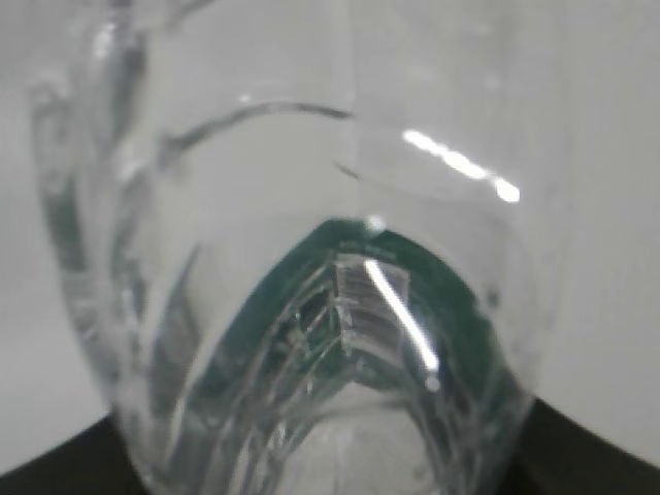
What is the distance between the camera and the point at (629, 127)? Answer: The camera is 35.7 cm from the point at (629, 127).
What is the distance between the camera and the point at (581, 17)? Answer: The camera is 37.4 cm from the point at (581, 17).
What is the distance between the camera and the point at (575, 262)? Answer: The camera is 35.6 cm from the point at (575, 262).
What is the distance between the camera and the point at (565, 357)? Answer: The camera is 34.5 cm from the point at (565, 357).
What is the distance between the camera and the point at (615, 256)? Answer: The camera is 34.7 cm from the point at (615, 256).
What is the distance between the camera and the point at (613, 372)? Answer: The camera is 32.8 cm from the point at (613, 372).
